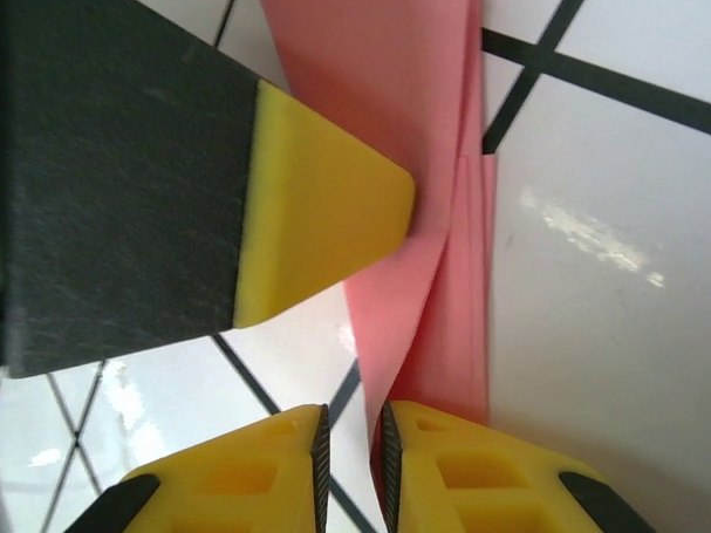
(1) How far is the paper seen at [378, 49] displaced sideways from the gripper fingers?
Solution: 0.5 centimetres to the right
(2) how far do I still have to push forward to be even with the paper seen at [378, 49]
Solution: 4.6 centimetres
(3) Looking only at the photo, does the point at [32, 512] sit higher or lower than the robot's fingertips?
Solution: lower
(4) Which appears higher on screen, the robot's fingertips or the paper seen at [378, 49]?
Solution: the paper seen at [378, 49]
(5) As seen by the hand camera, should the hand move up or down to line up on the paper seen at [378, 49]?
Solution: up
